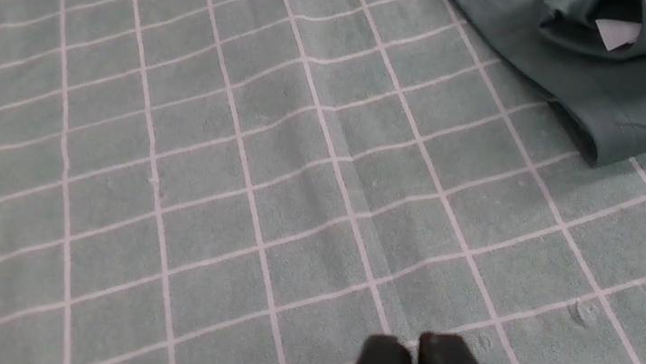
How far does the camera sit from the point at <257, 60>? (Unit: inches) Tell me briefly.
The range from the camera to the point at <257, 60> is 19.5 in.
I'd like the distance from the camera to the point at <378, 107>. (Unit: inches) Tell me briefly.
Relative to the camera, the point at <378, 107> sits at a depth of 17.9 in.
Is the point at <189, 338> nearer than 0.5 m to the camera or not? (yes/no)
Yes
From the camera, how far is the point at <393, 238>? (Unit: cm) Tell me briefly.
The point at <393, 238> sits 39.5 cm from the camera.
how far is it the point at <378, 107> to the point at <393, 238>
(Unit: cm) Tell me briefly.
Between the point at <378, 107> and the point at <393, 238>, the distance is 9.2 cm.
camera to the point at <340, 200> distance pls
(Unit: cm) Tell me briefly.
The camera sees the point at <340, 200> at a depth of 41.6 cm.
